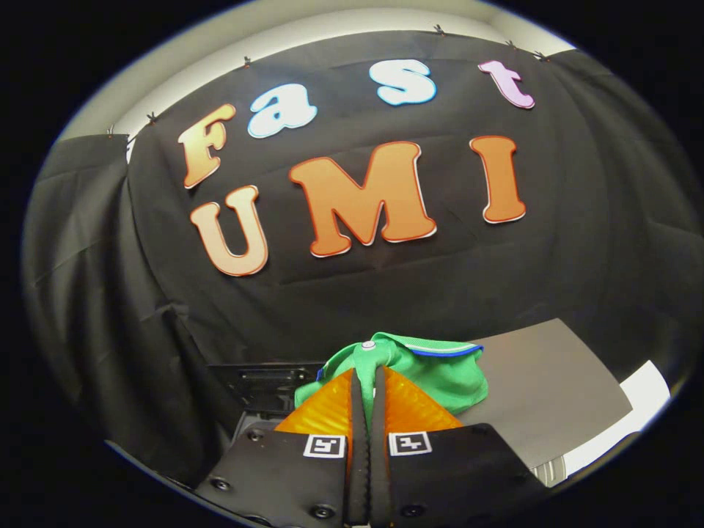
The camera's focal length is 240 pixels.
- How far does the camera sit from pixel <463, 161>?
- About 57.2 cm.
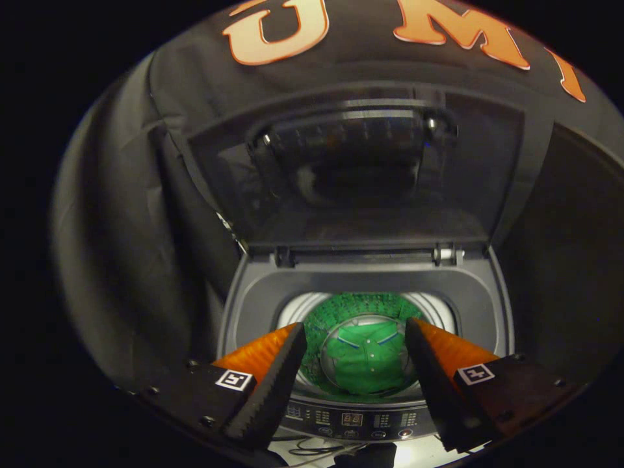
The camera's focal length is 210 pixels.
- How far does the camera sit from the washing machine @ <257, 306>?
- About 29.2 cm.
